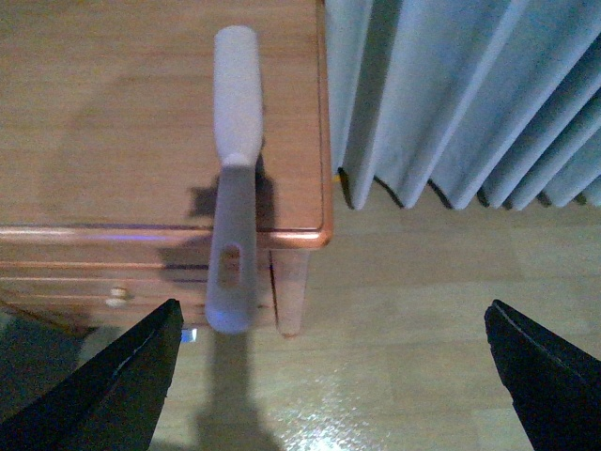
### Along the approach vector, what's the offset from the TCP to the brush at (236, 160)?
17.5 cm

### How far must I translate sideways so my jaws align with the brush at (236, 160)?
Left by 5.3 cm

